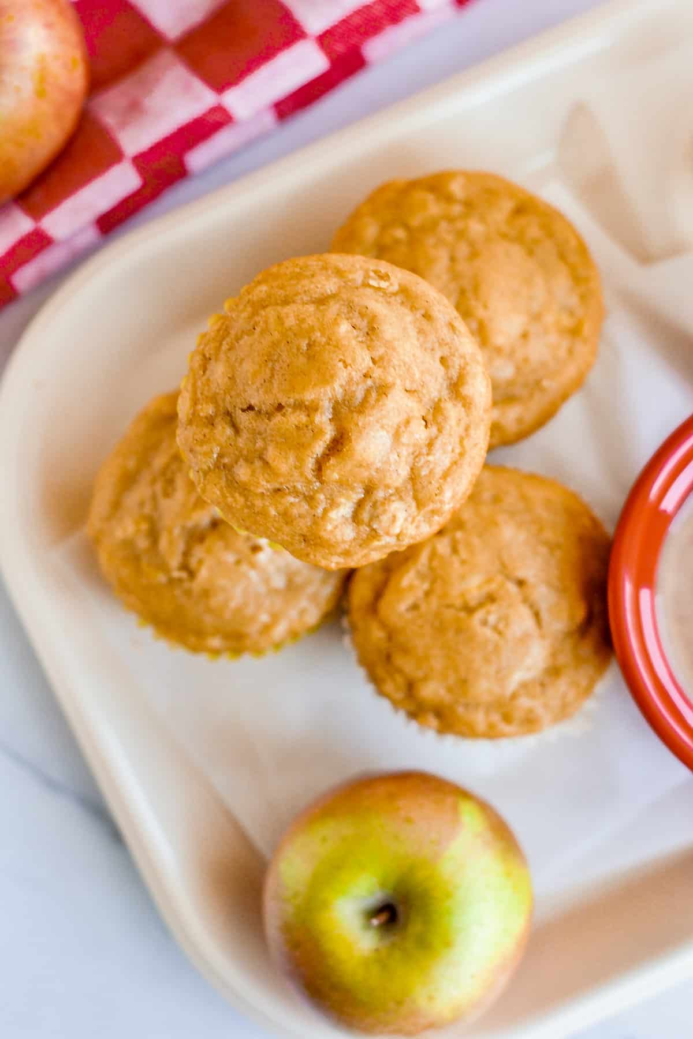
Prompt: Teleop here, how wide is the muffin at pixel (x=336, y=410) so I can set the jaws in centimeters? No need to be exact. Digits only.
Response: 7

